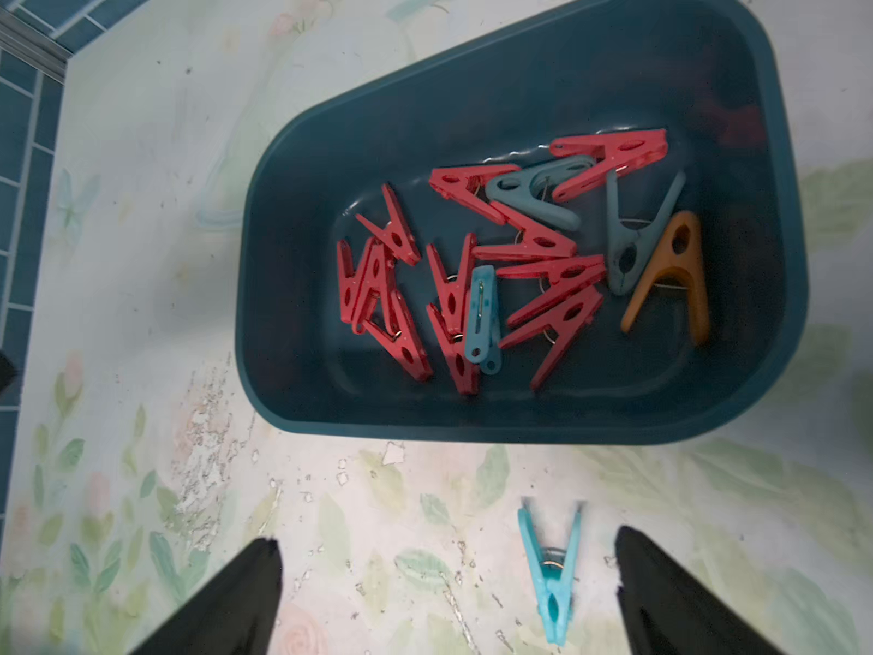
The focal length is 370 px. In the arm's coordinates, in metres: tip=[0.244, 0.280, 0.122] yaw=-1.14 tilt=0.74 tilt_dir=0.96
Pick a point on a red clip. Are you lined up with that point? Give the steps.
Red clip: at (623, 151)
Where the gripper would land, going straight down: (528, 474)
Error right in the picture ≈ 0.056 m
Error up in the picture ≈ 0.155 m
Picture right, in the arm's axes = (cos(yaw), sin(yaw)) = (cos(-1.14), sin(-1.14)) = (0.418, -0.909)
Picture up, in the arm's axes = (-sin(yaw), cos(yaw)) = (0.909, 0.418)
Move = error right × picture right + error up × picture up = 0.056 × (0.418, -0.909) + 0.155 × (0.909, 0.418) = (0.164, 0.014) m
Target = tip + move = (0.244, 0.280) + (0.164, 0.014) = (0.408, 0.294) m
Length of the move = √(0.164² + 0.014²) = 0.165 m
Lined up (within 0.02 m)? 0.165 ≥ 0.02, so no
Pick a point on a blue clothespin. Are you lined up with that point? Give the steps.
Blue clothespin: at (550, 574)
Where the gripper would land, going straight down: (528, 474)
Error right in the picture ≈ 0.011 m
Error up in the picture ≈ -0.043 m
Picture right, in the arm's axes = (cos(yaw), sin(yaw)) = (cos(-1.14), sin(-1.14)) = (0.418, -0.909)
Picture up, in the arm's axes = (-sin(yaw), cos(yaw)) = (0.909, 0.418)
Move = error right × picture right + error up × picture up = 0.011 × (0.418, -0.909) + (-0.043) × (0.909, 0.418) = (-0.034, -0.028) m
Target = tip + move = (0.244, 0.280) + (-0.034, -0.028) = (0.210, 0.252) m
Length of the move = √((-0.034)² + (-0.028)²) = 0.044 m
Lined up (within 0.02 m)? 0.044 ≥ 0.02, so no
